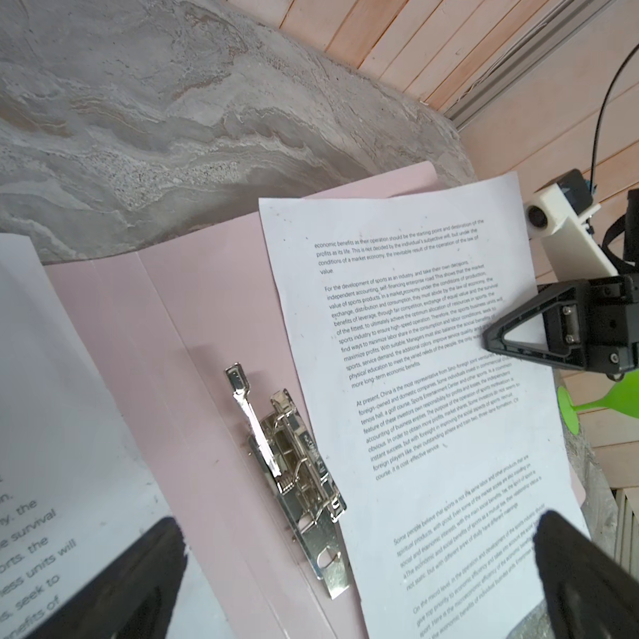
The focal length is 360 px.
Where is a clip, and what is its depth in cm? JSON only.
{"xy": [281, 442], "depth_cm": 19.2}
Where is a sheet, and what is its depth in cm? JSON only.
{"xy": [8, 496], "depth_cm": 12.7}
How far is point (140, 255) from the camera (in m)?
0.19
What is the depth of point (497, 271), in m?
0.29
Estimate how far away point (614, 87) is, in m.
0.56
